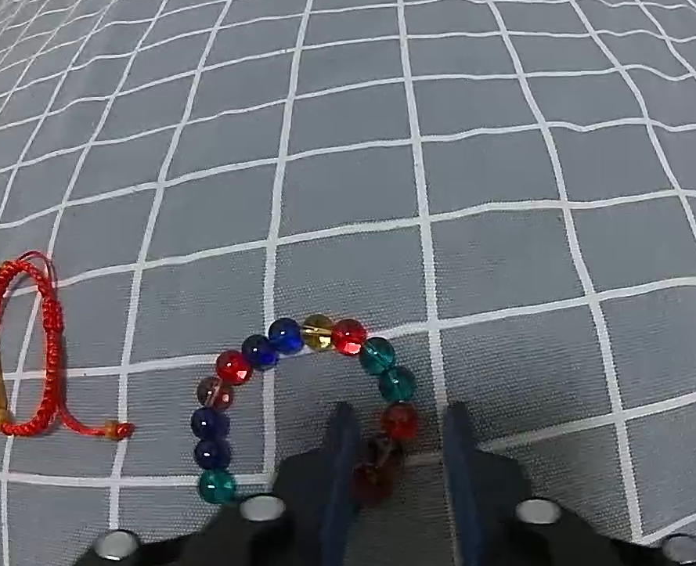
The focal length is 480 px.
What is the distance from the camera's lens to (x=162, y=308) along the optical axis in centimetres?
14.9

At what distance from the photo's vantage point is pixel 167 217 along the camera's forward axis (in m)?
0.167

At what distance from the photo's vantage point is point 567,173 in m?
0.154

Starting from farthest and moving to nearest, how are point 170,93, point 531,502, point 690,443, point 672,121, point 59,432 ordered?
point 170,93 > point 672,121 > point 59,432 > point 690,443 > point 531,502

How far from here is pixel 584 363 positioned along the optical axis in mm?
122

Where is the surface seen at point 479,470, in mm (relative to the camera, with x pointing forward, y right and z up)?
(85, 25, -36)

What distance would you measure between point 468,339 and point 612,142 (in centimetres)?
10.1

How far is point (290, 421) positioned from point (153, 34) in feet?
0.766

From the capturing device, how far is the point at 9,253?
172mm

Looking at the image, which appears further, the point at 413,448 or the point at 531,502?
the point at 413,448

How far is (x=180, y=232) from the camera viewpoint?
16.3 cm

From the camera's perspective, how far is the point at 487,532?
0.069 meters

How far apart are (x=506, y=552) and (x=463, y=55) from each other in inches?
7.66

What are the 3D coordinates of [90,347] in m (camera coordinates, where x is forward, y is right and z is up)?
(0.146, -0.088, -0.021)

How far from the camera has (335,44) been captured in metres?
0.207

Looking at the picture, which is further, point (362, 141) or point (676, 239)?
point (362, 141)
